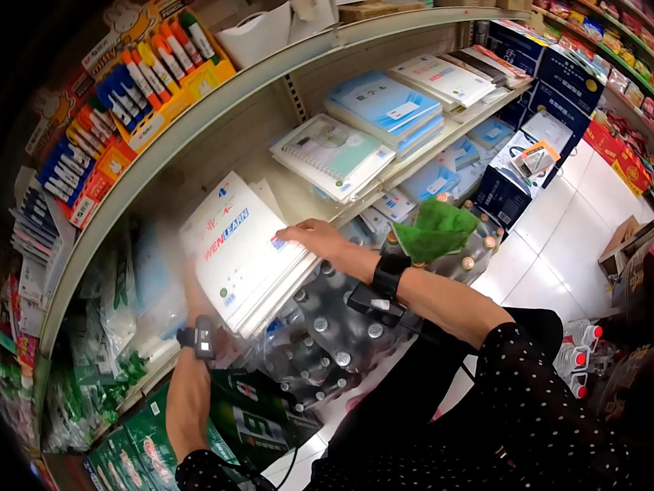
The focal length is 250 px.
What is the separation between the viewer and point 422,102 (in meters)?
0.506

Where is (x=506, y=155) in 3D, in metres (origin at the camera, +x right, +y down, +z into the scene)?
(0.546, -0.283, 0.598)

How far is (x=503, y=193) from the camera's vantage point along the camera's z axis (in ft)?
2.028

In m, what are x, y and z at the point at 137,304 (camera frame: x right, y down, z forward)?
(-0.394, 0.118, 0.401)

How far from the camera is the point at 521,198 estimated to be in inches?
22.02

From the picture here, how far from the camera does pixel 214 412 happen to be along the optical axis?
391mm

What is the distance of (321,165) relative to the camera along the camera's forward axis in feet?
1.751

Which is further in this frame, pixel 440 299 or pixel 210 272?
pixel 210 272

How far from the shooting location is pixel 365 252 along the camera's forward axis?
0.345 metres

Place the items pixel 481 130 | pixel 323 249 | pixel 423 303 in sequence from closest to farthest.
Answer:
pixel 423 303
pixel 323 249
pixel 481 130

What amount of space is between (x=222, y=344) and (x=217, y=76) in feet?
2.357

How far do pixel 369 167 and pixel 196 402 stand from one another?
543mm

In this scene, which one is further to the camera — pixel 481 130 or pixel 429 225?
pixel 481 130

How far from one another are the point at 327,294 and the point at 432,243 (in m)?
0.231

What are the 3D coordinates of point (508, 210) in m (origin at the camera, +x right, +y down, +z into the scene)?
(0.569, -0.116, 0.640)

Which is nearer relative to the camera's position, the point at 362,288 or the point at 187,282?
the point at 362,288

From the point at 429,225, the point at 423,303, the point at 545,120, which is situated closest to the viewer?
the point at 423,303

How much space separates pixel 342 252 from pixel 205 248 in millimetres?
257

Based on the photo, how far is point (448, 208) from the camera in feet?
1.459

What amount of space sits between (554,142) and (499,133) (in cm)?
28.6

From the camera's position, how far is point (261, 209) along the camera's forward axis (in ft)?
1.371

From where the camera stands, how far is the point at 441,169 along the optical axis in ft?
2.639

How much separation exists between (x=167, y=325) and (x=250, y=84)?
0.448m
